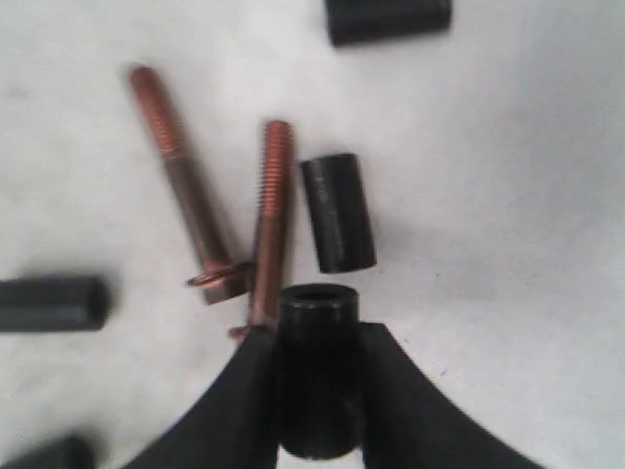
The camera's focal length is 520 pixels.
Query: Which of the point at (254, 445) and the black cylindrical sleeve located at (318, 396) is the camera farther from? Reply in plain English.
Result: The black cylindrical sleeve located at (318, 396) is the more distant one.
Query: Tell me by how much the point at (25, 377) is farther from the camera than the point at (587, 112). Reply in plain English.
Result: 2.6 centimetres farther.
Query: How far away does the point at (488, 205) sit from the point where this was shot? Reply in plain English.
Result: The camera is 14.8 centimetres from the point at (488, 205).
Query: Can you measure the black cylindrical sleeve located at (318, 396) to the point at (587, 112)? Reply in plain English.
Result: I'd say 10.6 centimetres.
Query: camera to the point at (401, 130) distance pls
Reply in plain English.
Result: About 14.6 centimetres.
